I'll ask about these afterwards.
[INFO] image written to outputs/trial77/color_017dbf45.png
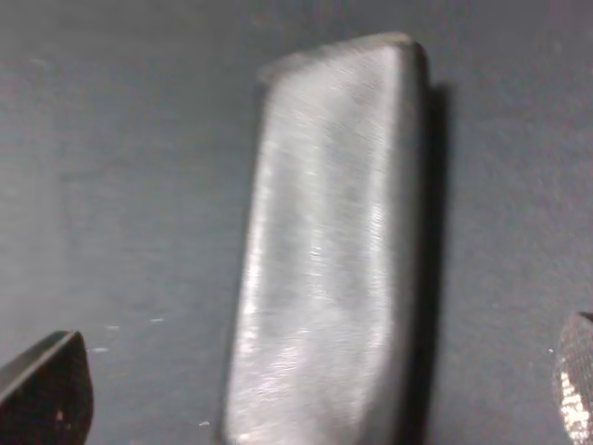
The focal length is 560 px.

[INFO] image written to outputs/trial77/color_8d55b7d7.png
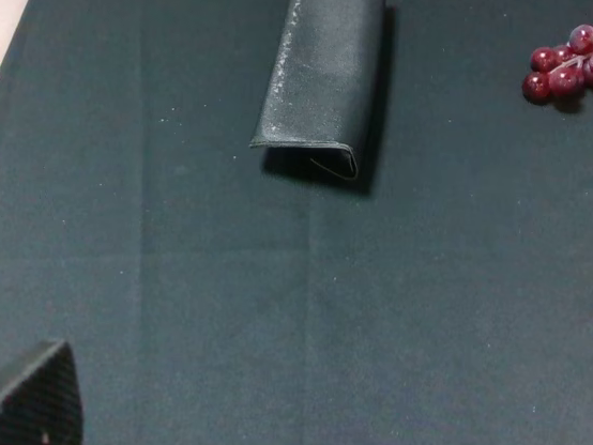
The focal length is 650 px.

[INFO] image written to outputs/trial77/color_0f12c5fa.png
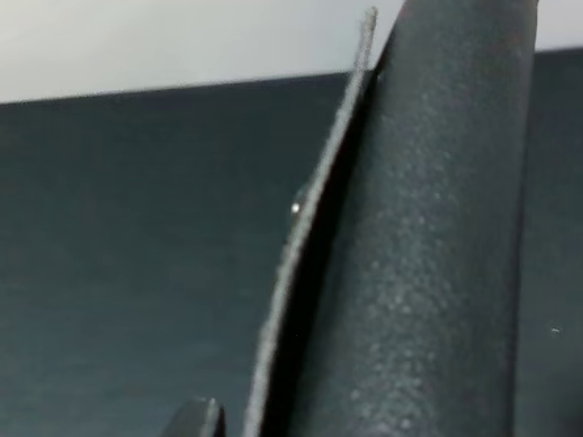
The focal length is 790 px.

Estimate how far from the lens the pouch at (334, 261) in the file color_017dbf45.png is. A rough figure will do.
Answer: Roughly 22cm.
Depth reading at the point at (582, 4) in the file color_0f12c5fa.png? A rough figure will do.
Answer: Around 44cm.
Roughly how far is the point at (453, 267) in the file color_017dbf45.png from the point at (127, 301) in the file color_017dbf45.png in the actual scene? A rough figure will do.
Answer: Estimated: 15cm.
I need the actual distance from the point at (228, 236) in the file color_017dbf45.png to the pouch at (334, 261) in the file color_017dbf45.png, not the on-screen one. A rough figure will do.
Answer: It's about 7cm.
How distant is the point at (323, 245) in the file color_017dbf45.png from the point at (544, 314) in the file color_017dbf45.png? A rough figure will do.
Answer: 10cm or so.
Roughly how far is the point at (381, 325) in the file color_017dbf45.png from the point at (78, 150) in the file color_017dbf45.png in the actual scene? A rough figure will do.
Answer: They're about 18cm apart.
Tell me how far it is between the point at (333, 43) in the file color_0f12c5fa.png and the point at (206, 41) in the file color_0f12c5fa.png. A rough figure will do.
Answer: Around 7cm.
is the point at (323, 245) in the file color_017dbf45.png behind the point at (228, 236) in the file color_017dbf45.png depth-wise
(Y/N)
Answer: N
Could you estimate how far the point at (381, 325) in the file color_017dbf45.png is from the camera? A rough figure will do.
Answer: Roughly 21cm.
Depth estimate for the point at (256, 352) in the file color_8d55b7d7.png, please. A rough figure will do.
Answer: Roughly 36cm.
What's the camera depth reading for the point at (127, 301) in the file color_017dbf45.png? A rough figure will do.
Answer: It's 27cm away.
